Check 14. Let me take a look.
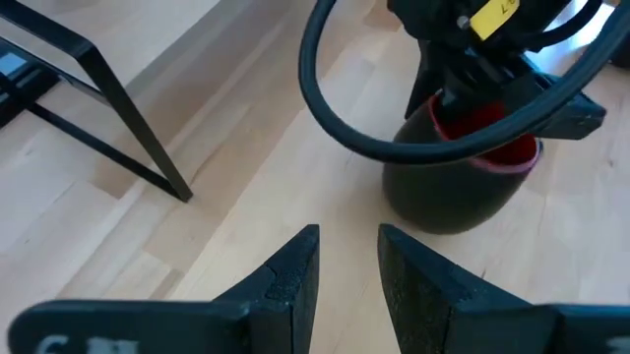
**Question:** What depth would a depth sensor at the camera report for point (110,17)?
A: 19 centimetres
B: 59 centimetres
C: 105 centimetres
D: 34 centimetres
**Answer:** A

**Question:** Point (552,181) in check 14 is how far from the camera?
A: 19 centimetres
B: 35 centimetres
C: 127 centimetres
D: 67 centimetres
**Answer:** B

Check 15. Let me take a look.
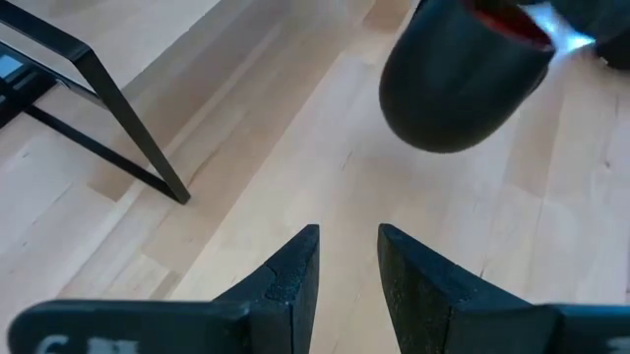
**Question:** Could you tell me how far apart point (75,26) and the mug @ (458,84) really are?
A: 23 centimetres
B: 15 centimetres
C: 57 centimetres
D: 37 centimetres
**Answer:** A

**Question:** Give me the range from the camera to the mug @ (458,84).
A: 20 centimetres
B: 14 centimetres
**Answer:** A

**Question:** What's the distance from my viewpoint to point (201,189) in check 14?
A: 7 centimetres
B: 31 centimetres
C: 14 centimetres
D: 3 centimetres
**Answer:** B

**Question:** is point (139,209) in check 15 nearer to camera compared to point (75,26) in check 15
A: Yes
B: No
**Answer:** B

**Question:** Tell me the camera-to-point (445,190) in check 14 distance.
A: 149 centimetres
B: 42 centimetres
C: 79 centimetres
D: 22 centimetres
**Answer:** D

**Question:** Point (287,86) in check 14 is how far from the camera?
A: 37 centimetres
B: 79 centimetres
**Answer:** A

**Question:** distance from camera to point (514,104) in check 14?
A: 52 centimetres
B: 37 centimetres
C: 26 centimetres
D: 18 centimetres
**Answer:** D

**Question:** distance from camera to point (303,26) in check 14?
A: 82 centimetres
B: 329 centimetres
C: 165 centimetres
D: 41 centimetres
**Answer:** D

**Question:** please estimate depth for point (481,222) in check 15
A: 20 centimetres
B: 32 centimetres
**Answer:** B

